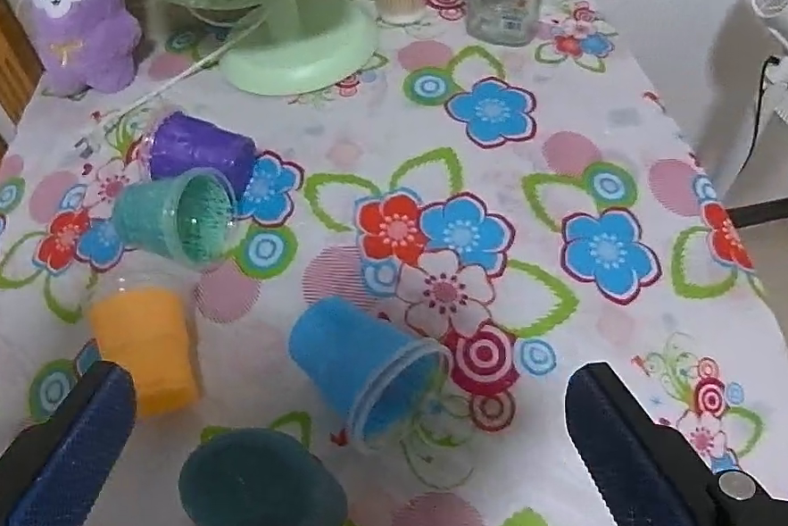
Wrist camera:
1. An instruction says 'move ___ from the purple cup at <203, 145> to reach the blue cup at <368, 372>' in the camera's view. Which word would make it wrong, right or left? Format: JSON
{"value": "left"}
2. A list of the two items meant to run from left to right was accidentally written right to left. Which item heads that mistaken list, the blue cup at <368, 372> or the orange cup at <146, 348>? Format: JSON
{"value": "the blue cup"}
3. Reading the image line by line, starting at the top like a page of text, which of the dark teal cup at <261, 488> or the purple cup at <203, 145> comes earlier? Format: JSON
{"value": "the purple cup"}
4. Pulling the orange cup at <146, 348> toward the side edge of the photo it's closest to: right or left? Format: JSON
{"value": "left"}
